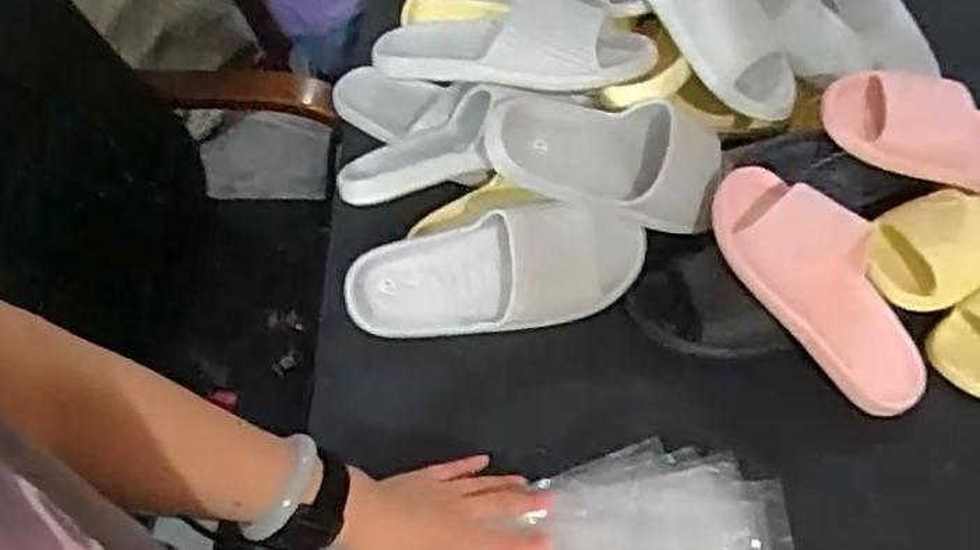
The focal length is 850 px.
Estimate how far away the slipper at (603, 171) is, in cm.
75.4
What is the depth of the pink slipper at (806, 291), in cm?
72.5
